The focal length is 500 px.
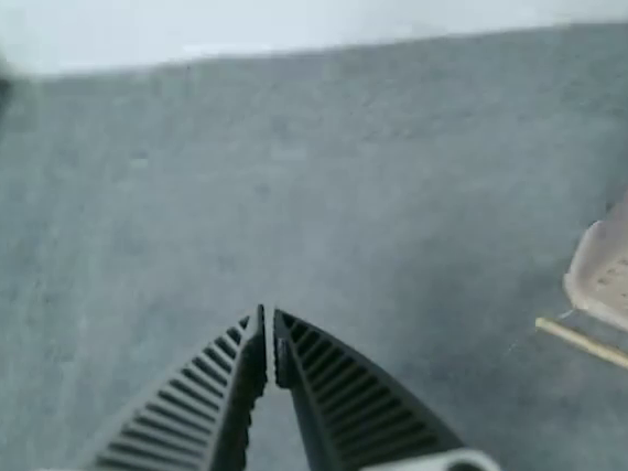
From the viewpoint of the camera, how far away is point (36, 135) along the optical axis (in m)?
0.442

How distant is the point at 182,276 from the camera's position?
36.3cm

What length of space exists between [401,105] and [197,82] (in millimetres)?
188

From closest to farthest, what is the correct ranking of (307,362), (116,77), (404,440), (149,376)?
(404,440) → (307,362) → (149,376) → (116,77)

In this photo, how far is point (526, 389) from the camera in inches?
12.27

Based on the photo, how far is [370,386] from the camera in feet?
0.324

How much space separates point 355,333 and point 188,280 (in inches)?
4.97

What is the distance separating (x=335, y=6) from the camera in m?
0.436

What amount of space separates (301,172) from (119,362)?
19.5cm

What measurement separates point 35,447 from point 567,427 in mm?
330

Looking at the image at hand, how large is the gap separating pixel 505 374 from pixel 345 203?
0.163 m

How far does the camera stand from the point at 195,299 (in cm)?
35.4

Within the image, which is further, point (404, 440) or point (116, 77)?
point (116, 77)

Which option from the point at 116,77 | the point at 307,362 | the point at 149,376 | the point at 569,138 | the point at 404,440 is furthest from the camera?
the point at 116,77

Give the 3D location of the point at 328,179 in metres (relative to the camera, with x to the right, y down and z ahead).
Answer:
(0.012, -0.045, 0.398)

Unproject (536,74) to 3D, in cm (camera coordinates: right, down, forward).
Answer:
(18.8, -13.6, 42.8)

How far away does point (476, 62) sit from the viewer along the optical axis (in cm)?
44.1

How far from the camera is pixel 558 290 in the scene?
34.0cm

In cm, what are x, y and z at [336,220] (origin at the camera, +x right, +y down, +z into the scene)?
(1.7, -1.2, 38.0)

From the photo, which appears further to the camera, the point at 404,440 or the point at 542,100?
the point at 542,100

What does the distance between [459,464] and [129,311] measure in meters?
0.317

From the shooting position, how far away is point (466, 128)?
0.409 metres
